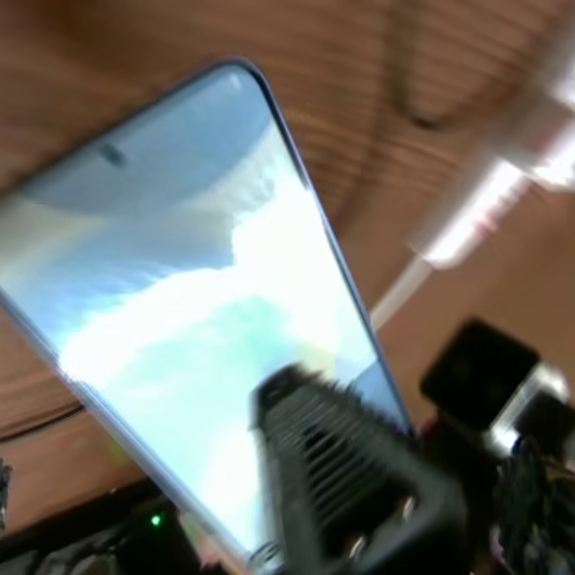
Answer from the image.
forward TCP travel left to the phone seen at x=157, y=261	41 mm
in-plane offset from the gripper axis to the phone	23 mm left, then 25 mm up
